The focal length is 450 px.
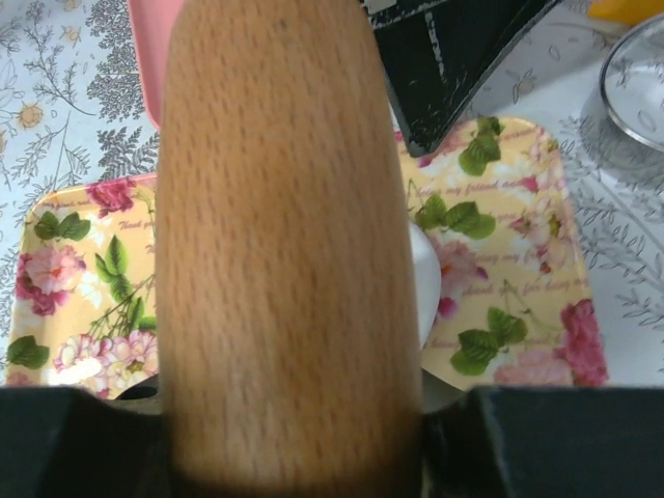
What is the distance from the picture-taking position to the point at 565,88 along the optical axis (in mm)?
235

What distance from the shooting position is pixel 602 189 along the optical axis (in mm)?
219

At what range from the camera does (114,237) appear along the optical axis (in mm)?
258

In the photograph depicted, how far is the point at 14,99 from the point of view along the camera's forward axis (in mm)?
309

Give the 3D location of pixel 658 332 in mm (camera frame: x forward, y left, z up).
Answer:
(200, -138, -36)

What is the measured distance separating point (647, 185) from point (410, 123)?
0.367ft

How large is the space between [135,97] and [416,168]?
0.190 meters

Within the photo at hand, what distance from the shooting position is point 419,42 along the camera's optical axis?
0.181 m

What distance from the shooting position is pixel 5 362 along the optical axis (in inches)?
10.04

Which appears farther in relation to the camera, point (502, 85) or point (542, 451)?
point (502, 85)

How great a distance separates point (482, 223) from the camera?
22.1 cm

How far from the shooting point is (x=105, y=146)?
0.281m

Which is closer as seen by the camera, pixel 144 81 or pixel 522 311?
pixel 522 311

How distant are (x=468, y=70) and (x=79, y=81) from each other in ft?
0.856

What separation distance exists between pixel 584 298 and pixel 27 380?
0.286 meters

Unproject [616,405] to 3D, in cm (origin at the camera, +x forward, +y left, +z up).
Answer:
(3.4, -2.1, -1.2)

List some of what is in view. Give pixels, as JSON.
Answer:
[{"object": "wooden rolling pin", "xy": [289, 239]}]

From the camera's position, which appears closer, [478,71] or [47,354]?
[478,71]
